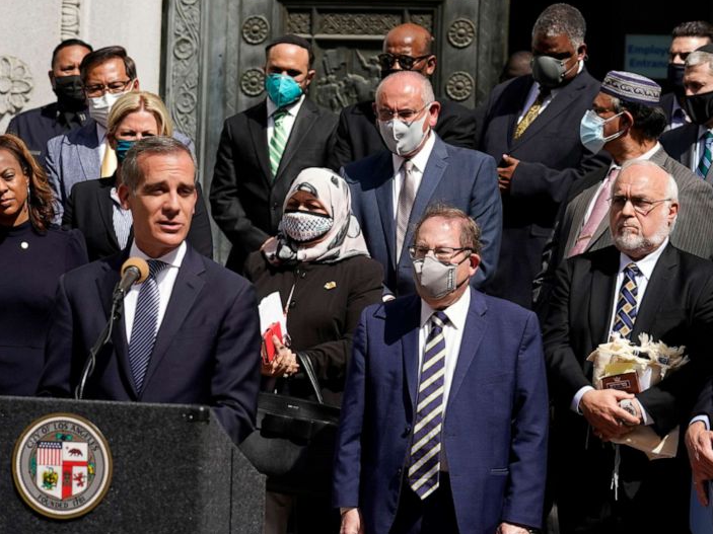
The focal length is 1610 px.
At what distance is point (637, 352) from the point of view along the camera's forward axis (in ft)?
19.3

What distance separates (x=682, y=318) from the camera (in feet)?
19.4

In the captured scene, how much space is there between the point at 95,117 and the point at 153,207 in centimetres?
289

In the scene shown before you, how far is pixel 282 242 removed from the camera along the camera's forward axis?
21.7 feet

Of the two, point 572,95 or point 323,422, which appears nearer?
point 323,422

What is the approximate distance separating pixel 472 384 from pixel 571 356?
0.57 m

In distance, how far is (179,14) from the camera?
10361mm

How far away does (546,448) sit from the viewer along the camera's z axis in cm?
562

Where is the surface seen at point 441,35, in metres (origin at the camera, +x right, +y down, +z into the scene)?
(0.54, -1.46, 10.19)

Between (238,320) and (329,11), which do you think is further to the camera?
(329,11)

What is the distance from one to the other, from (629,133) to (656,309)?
1.13 metres

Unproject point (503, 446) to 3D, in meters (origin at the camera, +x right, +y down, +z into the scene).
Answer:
(0.51, 0.63, 5.61)

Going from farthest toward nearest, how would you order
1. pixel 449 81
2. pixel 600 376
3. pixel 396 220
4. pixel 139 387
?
1. pixel 449 81
2. pixel 396 220
3. pixel 600 376
4. pixel 139 387

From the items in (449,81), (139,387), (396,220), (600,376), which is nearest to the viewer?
(139,387)

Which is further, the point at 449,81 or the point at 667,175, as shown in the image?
the point at 449,81

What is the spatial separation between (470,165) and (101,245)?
5.51 ft

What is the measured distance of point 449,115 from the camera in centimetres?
827

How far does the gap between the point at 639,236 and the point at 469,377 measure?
0.90m

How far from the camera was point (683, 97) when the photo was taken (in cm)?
762

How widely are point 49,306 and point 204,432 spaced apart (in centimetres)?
244

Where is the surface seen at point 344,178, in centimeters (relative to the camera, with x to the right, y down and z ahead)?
(-6, -40, 738)

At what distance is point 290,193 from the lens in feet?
21.8

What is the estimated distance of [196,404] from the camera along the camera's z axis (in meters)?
4.38
